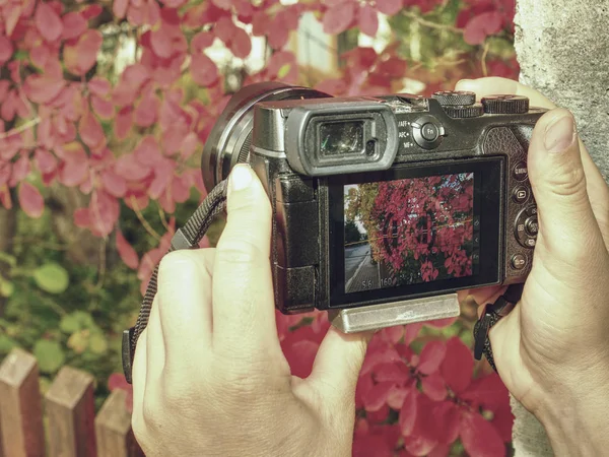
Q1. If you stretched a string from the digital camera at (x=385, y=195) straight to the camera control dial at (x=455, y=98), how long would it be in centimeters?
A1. approximately 5.0 centimeters

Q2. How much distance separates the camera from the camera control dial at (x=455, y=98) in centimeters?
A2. approximately 47.8 centimeters

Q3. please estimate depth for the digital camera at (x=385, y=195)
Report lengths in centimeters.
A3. approximately 46.0 centimeters

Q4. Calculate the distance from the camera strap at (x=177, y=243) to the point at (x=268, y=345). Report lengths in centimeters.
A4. approximately 7.7 centimeters

